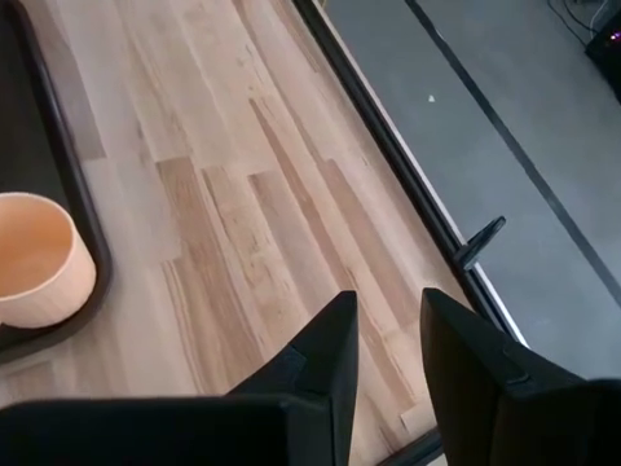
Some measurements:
the surface at (555, 268)/the surface at (317, 113) closer to camera: The surface at (317, 113).
lens-to-surface at (89, 108) distance: 49 centimeters.
camera depth of the surface at (113, 288): 41 centimeters.
point-to-point distance the surface at (555, 268)–the surface at (276, 146): 156 centimeters.
camera range to the surface at (276, 146): 53 centimeters.
nearer the camera, the surface at (295, 210) or the surface at (356, 22): The surface at (295, 210).
